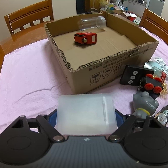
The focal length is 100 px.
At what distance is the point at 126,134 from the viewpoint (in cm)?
6.0

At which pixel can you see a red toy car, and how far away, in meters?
[85,39], 0.229 meters

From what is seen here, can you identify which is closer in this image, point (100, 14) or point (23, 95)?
point (23, 95)

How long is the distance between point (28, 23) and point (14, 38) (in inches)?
12.41

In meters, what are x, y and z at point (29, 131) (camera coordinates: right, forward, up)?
(-0.043, 0.060, -0.037)

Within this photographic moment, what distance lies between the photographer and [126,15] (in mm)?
2231

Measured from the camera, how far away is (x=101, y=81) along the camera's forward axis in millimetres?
179

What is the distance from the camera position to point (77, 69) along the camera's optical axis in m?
0.12

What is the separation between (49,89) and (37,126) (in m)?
0.12

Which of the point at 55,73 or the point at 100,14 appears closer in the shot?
the point at 55,73

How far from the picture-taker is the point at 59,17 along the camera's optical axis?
5.256 feet

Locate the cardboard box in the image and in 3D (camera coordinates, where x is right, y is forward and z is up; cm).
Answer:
(113, 67), at (5.1, 16.0, 2.9)

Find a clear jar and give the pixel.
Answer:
[92,24]

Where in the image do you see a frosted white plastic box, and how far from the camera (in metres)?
(86, 113), 0.115 metres

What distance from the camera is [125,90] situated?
0.626 ft

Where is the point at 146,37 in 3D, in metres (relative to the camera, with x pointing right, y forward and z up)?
(0.181, 0.213, 0.137)

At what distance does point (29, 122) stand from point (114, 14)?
30.19 inches

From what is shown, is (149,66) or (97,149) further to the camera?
(149,66)

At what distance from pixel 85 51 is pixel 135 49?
12.6 centimetres

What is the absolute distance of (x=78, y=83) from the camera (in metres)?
0.14

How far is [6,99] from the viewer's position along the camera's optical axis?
17.5 centimetres
